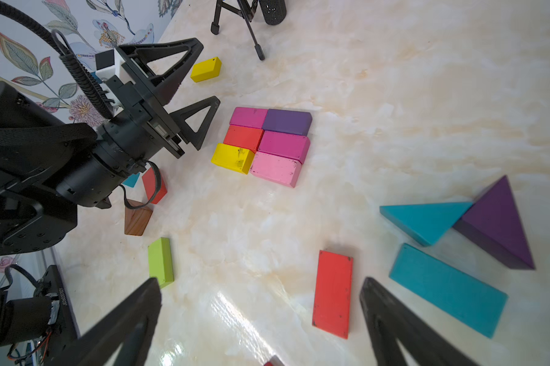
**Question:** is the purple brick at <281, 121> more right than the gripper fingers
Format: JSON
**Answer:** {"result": true}

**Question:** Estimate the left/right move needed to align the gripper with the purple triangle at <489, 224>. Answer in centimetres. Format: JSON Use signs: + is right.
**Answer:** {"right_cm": 15.5}

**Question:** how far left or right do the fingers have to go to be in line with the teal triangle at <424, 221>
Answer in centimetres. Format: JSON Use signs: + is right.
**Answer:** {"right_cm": 12.4}

